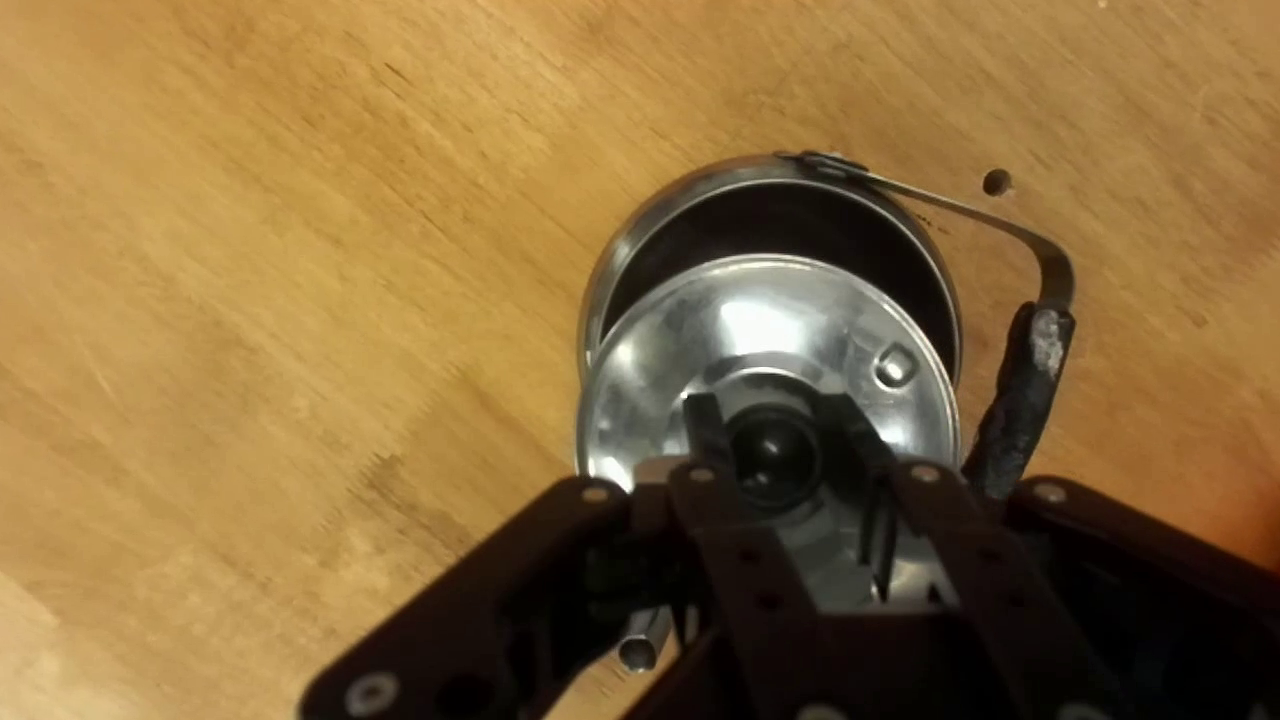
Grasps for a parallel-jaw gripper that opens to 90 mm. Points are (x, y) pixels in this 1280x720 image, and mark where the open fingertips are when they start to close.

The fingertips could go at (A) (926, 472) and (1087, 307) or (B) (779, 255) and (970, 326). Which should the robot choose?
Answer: A

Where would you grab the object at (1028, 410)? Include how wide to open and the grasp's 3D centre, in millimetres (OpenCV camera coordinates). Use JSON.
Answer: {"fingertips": [[922, 504], [1070, 238]], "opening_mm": 90, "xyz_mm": [106, 4, 221]}

